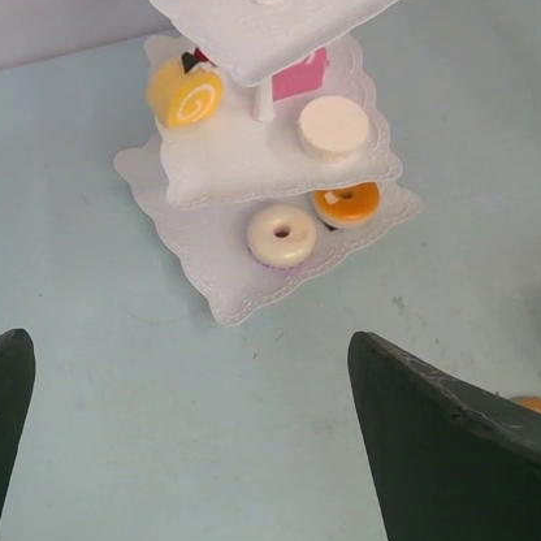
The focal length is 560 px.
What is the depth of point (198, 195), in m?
0.452
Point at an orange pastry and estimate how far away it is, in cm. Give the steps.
Pixel: (345, 207)
Edge pixels: (316, 213), (378, 202)
Size in the image = √((378 − 316)² + (213 − 202)²) = 63 px
Real size ≈ 6.3 cm
Depth = focal length × real size ÷ size in the image = 560 × 6.3 ÷ 63 = 56.0 cm
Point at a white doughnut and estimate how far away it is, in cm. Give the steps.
Pixel: (284, 226)
Edge pixels: (247, 236), (316, 236)
Size in the image = 316 − 247 = 69 px
Real size ≈ 6.8 cm
Depth = focal length × real size ÷ size in the image = 560 × 6.8 ÷ 69 = 55.2 cm
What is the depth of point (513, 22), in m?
0.678
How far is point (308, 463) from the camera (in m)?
0.501
